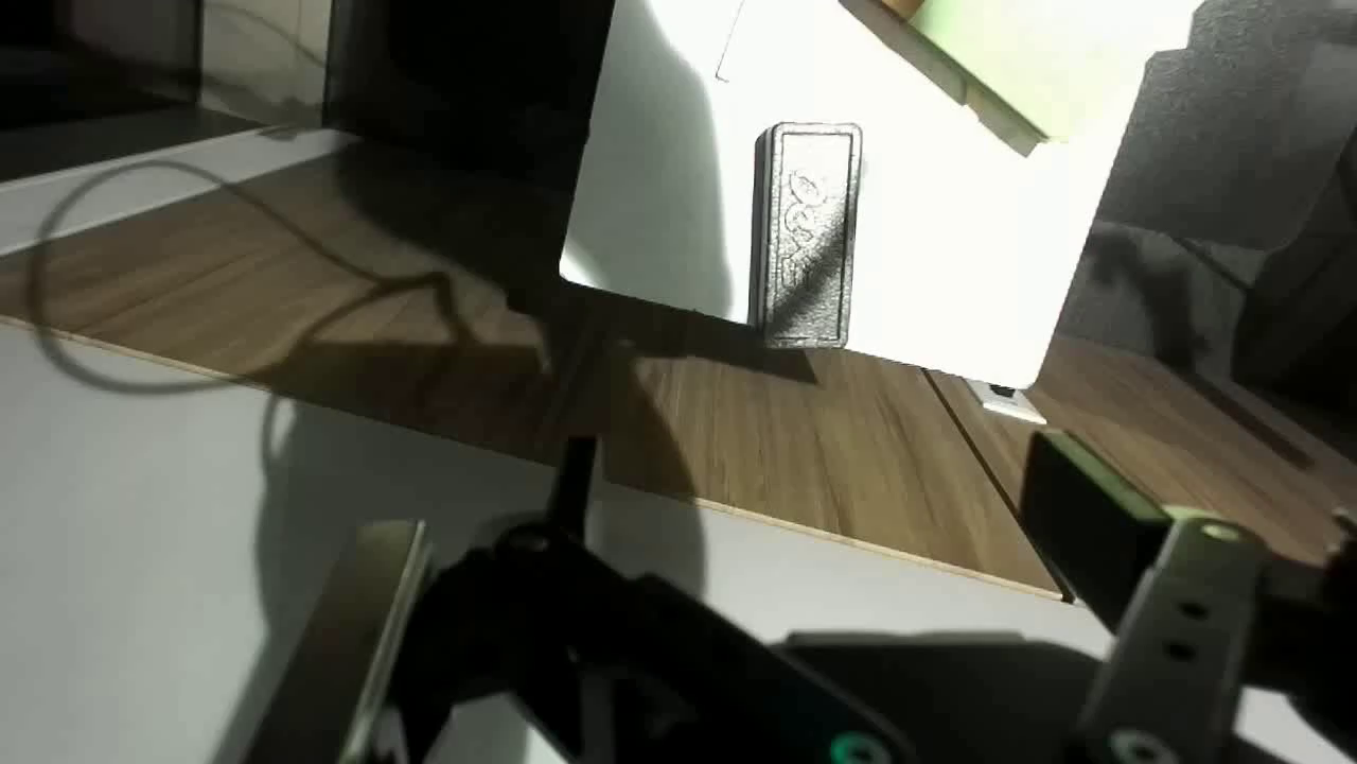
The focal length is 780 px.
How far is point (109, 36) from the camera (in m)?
1.280
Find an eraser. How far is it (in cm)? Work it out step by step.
Position in the image: (809, 238)
Edge pixels: (800, 348), (809, 123)
Apparent span = sqrt((809 - 800)^2 + (348 - 123)^2) = 225 px
Actual span: about 13.0 cm
Distance from the camera = focal length * actual span / apparent span = 780 * 13.0 / 225 = 45.1 cm
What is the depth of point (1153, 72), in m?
0.467
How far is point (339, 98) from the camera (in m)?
1.363
